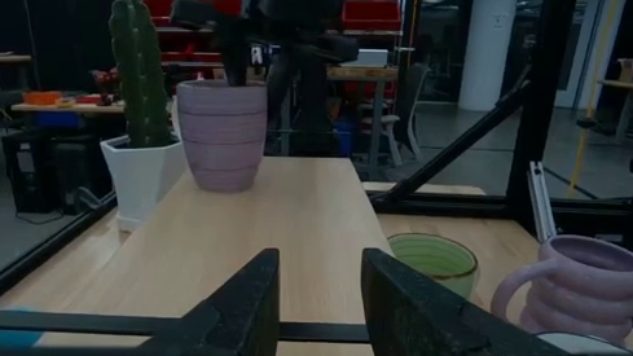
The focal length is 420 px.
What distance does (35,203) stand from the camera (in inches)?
117.88

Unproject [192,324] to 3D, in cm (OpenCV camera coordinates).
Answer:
(-2.0, 2.3, 6.4)

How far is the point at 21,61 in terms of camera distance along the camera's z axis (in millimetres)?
3603

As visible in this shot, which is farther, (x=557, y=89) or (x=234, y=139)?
(x=557, y=89)

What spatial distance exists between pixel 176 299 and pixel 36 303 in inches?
13.99

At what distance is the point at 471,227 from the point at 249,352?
0.723 meters

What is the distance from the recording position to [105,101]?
3.150 meters

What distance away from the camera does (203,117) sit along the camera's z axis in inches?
15.28

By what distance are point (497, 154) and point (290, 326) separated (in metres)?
4.195

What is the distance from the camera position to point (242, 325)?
64 millimetres

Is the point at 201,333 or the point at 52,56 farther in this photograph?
the point at 52,56

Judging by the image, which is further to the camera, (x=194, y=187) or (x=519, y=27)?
(x=519, y=27)

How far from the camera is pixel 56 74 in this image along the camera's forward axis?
3.772 metres

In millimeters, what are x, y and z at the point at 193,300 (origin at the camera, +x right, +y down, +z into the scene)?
(-68, 68, 225)

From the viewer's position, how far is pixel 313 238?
31.6cm

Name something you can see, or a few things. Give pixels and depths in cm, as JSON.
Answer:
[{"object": "white pot", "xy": [145, 179], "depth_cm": 62.4}, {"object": "purple ribbed mug", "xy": [222, 132], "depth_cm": 39.2}]

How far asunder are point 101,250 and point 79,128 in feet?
9.550

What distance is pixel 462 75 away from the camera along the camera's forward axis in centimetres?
526.2
